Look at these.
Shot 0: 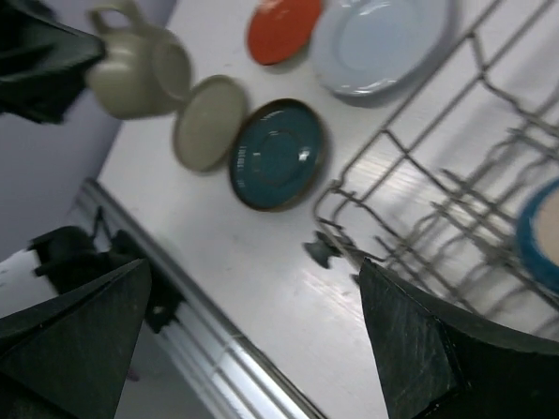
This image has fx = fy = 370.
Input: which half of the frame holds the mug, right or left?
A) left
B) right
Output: A
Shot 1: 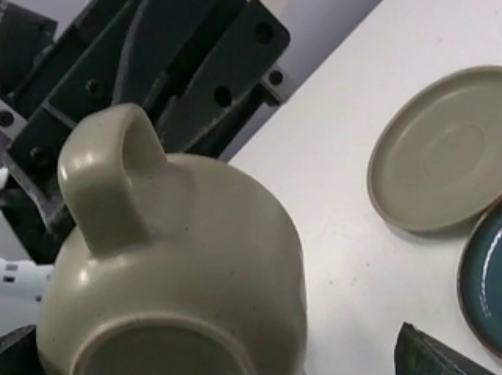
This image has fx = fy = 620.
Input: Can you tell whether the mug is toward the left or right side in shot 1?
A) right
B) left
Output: B
